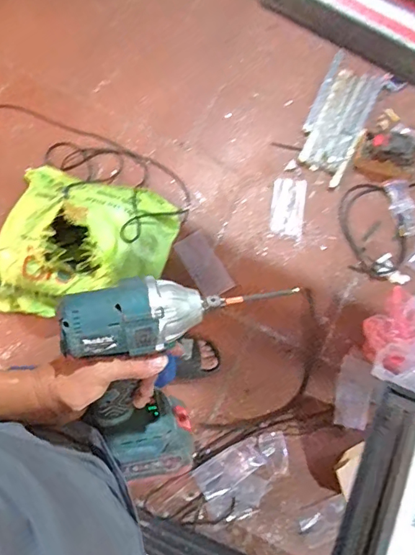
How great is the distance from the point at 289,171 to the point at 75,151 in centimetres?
63.9

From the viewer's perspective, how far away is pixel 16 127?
1403mm

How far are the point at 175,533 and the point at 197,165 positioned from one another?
39.65 inches

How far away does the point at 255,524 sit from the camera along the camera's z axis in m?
1.209

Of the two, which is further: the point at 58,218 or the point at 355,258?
the point at 355,258

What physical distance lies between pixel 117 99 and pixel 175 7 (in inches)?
15.39

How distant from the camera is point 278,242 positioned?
4.493ft

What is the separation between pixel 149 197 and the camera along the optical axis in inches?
51.08

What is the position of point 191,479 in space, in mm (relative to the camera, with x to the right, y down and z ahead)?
(-42, 520, 1217)

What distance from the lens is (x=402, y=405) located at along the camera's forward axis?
0.463m

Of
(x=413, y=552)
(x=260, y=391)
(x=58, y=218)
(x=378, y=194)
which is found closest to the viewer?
(x=413, y=552)

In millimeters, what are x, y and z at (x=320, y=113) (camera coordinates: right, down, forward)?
(351, -509, 1468)

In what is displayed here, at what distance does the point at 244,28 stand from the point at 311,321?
0.984 metres

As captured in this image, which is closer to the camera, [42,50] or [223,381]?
[223,381]

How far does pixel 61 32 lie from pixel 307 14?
1.197 m

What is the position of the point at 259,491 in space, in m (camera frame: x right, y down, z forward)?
(0.135, 0.554, 1.226)

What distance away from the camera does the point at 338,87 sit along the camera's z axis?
4.872 ft

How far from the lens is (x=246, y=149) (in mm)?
1451

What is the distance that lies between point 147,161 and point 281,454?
0.905m

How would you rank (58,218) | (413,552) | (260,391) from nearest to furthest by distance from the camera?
(413,552)
(58,218)
(260,391)

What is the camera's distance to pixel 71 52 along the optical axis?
1.466m

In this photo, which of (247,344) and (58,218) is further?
(247,344)

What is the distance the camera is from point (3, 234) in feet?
3.986
